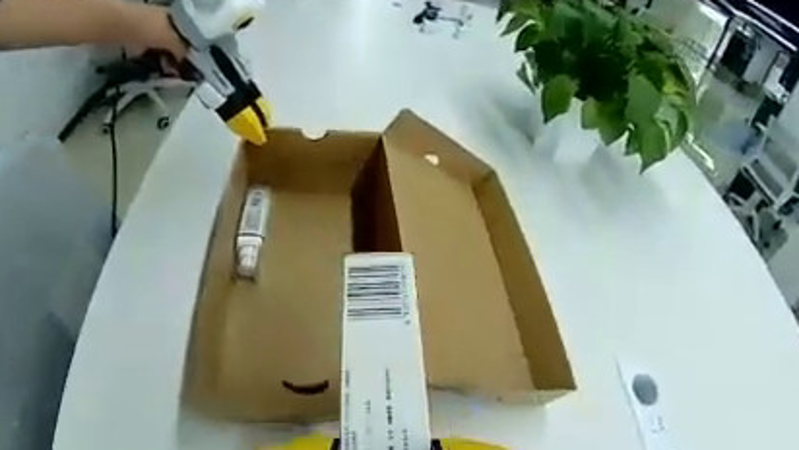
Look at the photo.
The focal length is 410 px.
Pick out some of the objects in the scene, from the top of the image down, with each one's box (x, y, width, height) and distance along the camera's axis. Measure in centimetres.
open cardboard box: [184, 111, 390, 310], 34.7 cm
white tube: [235, 186, 37, 93], 39.4 cm

